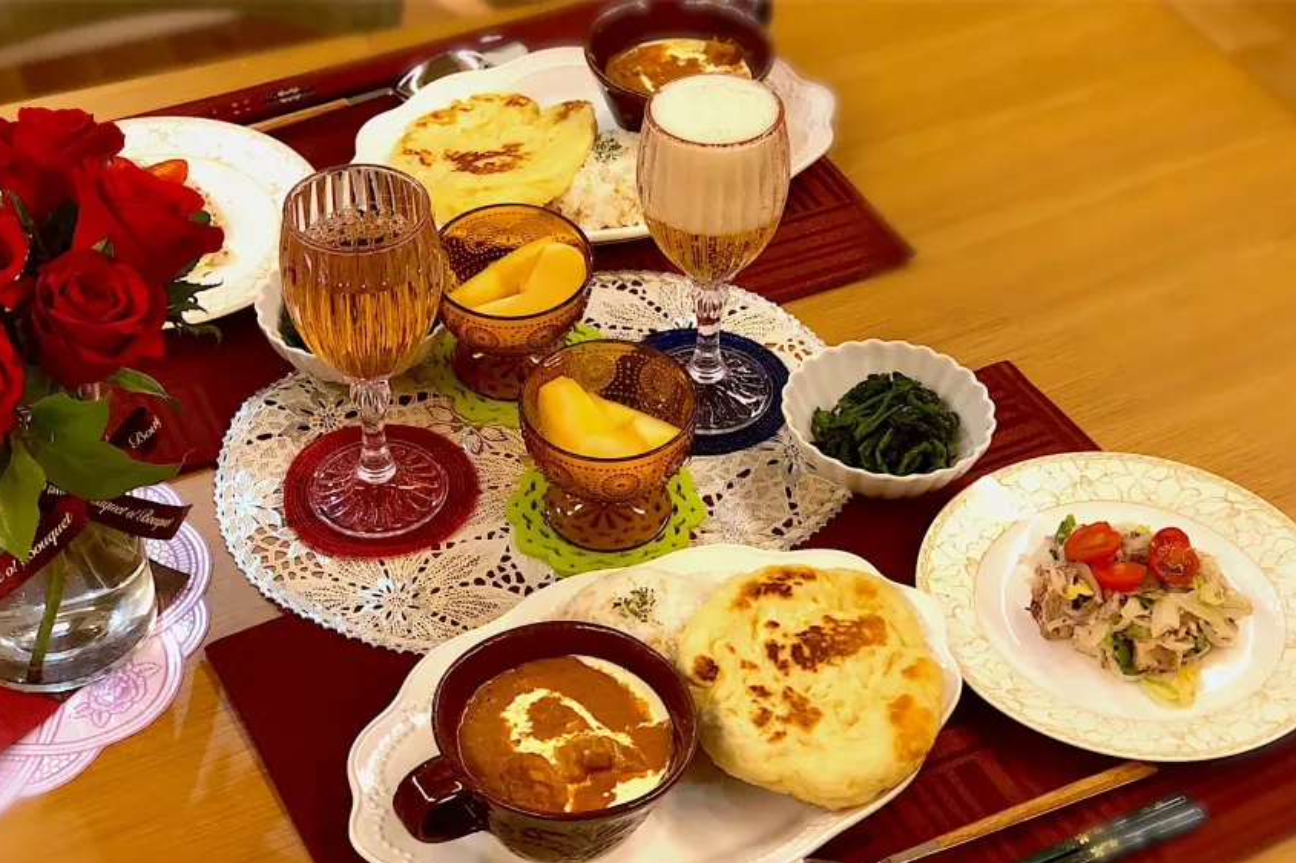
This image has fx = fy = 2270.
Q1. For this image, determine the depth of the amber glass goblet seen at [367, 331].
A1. 45.0in

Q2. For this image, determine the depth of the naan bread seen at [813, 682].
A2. 41.2in

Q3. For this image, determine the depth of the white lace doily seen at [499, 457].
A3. 49.0in

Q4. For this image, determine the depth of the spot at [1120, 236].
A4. 56.2in

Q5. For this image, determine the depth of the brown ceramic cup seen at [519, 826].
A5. 39.0in

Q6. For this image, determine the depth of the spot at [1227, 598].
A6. 44.6in

